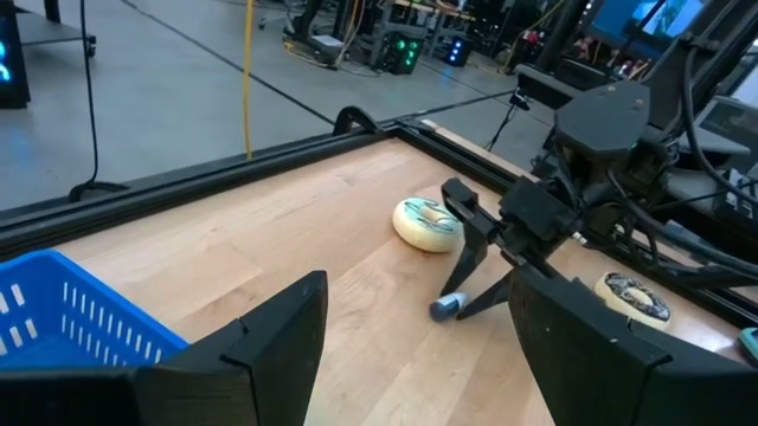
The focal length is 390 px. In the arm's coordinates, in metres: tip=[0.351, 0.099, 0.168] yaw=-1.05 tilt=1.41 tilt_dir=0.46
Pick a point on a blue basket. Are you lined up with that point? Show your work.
Blue basket: pixel (72, 326)
Spot straight below the gripper: below the picture
Offset right in the picture ≈ -0.151 m
Offset up in the picture ≈ 0.076 m
Picture right, in the arm's axes = (cos(yaw), sin(yaw)) = (cos(-1.05), sin(-1.05)) = (0.498, -0.867)
Picture up, in the arm's axes = (-sin(yaw), cos(yaw)) = (0.867, 0.498)
Move = offset right × picture right + offset up × picture up = -0.151 × (0.498, -0.867) + 0.076 × (0.867, 0.498) = (-0.009, 0.169) m
Target = tip + move = (0.351, 0.099) + (-0.009, 0.169) = (0.342, 0.268) m
Length of the move = √((-0.009)² + 0.169²) = 0.169 m
Lined up (within 0.02 m)? 0.169 ≥ 0.02, so no
